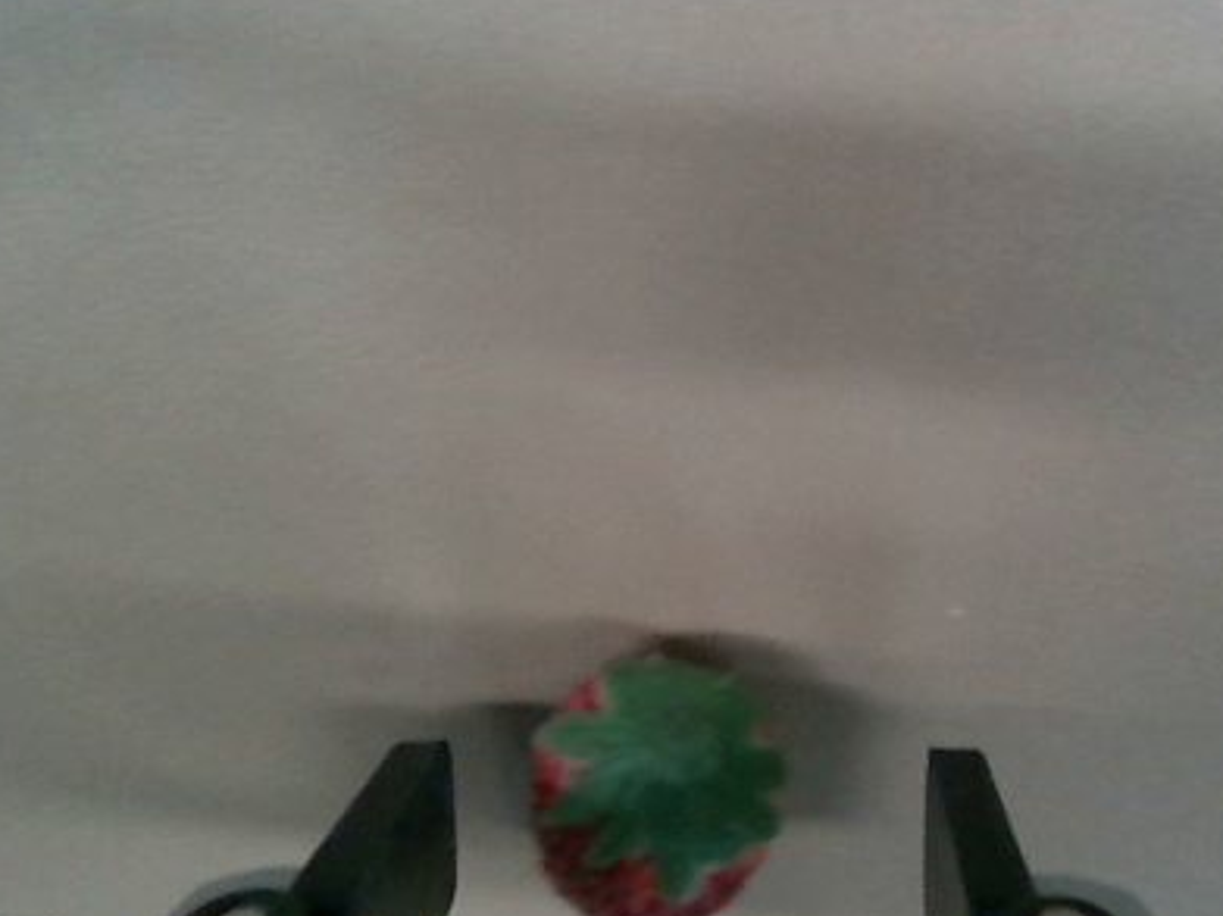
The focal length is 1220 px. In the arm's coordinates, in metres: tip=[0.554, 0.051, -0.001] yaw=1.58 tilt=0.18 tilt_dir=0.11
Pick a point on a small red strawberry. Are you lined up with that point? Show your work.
Small red strawberry: pixel (655, 767)
Going straight down, the gripper lands at: (697, 804)
Offset right in the image ≈ -0.004 m
Offset up in the image ≈ 0.016 m
Image right, in the arm's axes = (cos(yaw), sin(yaw)) = (cos(1.58), sin(1.58)) = (-0.009, 1.000)
Image up, in the arm's axes = (-sin(yaw), cos(yaw)) = (-1.000, -0.009)
Move = offset right × image right + offset up × image up = -0.004 × (-0.009, 1.000) + 0.016 × (-1.000, -0.009) = (-0.016, -0.004) m
Goal = tip + move = (0.554, 0.051) + (-0.016, -0.004) = (0.538, 0.047) m
Distance to move = √((-0.016)² + (-0.004)²) = 0.016 m
Lined up (within 0.02 m)? 0.016 < 0.02, so yes
